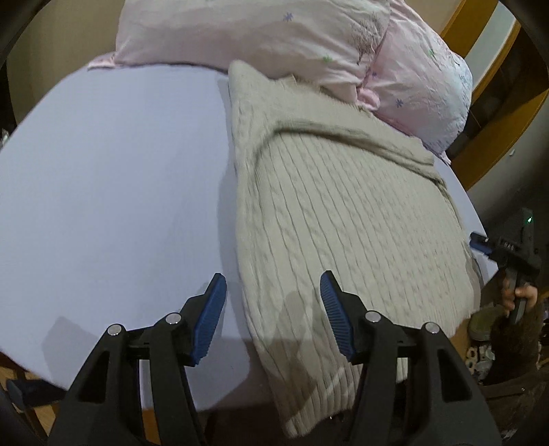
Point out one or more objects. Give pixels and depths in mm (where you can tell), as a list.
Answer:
- pale bench (113, 178): 128 mm
- beige cable-knit sweater (343, 220)
- pink pillow (261, 34)

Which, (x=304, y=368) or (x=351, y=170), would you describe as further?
(x=351, y=170)

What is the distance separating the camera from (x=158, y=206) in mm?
131

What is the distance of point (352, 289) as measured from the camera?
143 millimetres

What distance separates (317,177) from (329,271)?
112 mm

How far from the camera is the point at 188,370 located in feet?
0.28

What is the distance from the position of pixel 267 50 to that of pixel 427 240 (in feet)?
1.25

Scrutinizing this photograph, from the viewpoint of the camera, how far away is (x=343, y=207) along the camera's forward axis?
189 mm

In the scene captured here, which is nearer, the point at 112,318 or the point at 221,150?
the point at 112,318

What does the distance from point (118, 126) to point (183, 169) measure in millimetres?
103

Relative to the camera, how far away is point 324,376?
0.10 metres

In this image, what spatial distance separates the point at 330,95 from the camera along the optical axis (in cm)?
36.3

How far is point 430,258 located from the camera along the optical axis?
200mm

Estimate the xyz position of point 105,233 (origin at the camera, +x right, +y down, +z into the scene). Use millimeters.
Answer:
(-107, 6, 105)

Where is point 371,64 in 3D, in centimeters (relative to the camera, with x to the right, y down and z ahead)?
(22.8, -36.3, 33.5)

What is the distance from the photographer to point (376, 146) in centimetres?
28.3

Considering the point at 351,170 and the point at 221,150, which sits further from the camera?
the point at 351,170
